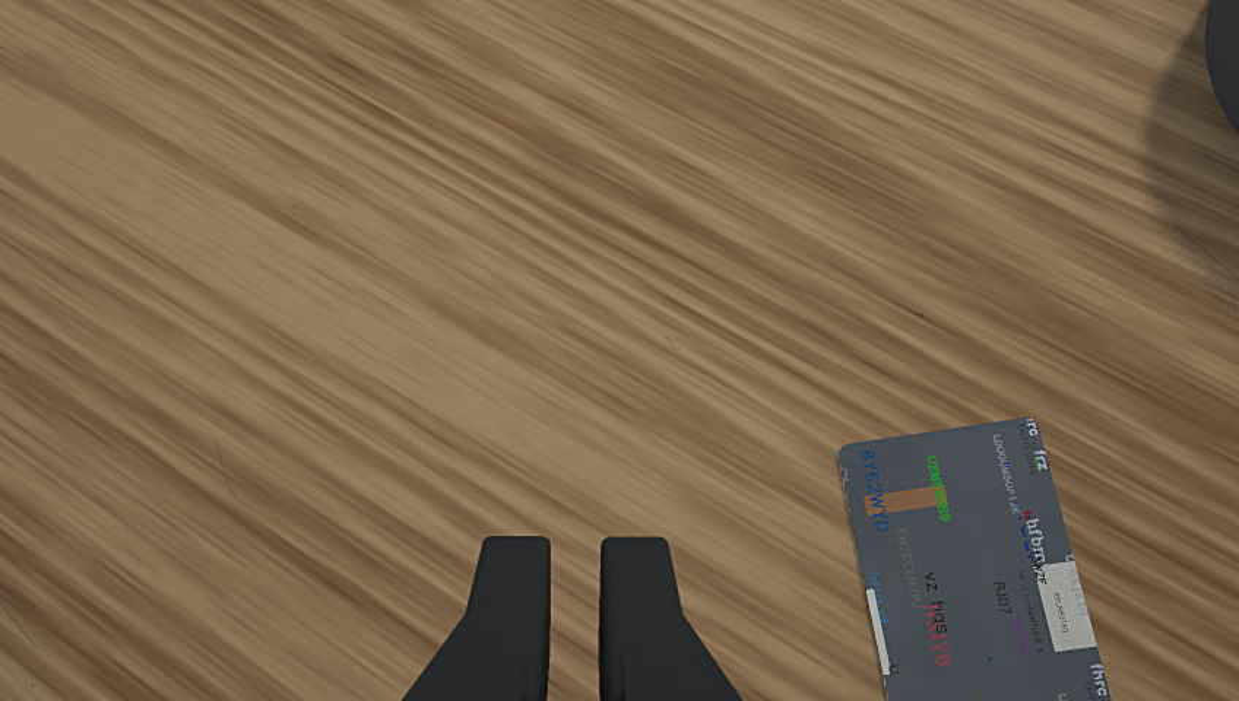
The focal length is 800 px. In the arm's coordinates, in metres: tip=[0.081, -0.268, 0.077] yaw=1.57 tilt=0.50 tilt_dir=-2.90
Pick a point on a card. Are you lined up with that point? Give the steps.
Card: at (970, 567)
Spot straight below the gripper: (630, 566)
Offset right in the image ≈ 0.090 m
Offset up in the image ≈ 0.001 m
Image right, in the arm's axes = (cos(yaw), sin(yaw)) = (cos(1.57), sin(1.57)) = (0.001, 1.000)
Image up, in the arm's axes = (-sin(yaw), cos(yaw)) = (-1.000, 0.001)
Move = offset right * image right + offset up * image up = 0.090 * (0.001, 1.000) + 0.001 * (-1.000, 0.001) = (-0.001, 0.090) m
Target = tip + move = (0.081, -0.268) + (-0.001, 0.090) = (0.080, -0.178) m
Distance to move = sqrt((-0.001)^2 + 0.090^2) = 0.090 m
Lined up (within 0.02 m)? 0.090 >= 0.02, so no
